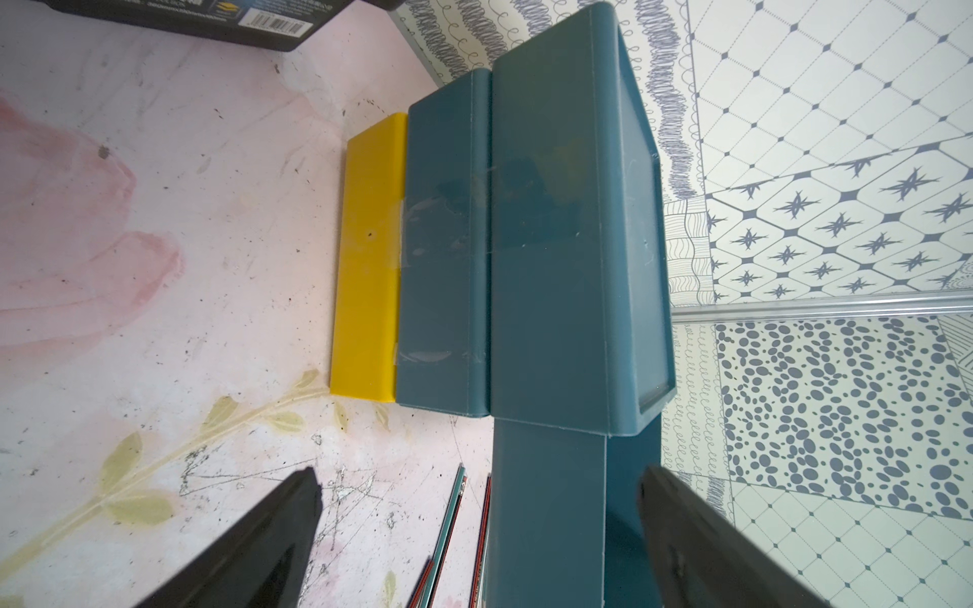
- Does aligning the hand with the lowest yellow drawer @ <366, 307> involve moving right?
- no
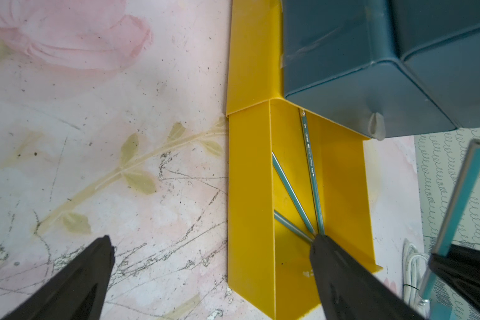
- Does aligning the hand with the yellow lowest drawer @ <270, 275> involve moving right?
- yes
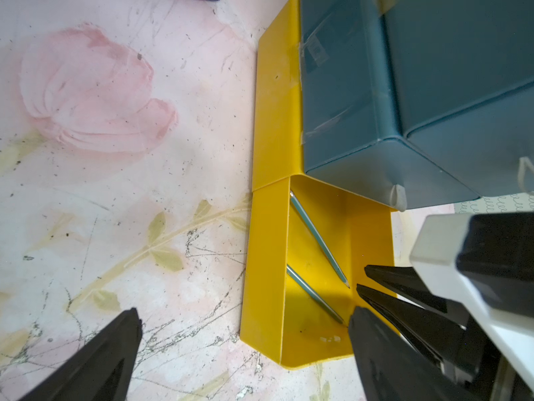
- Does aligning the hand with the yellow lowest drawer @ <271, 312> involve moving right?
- yes
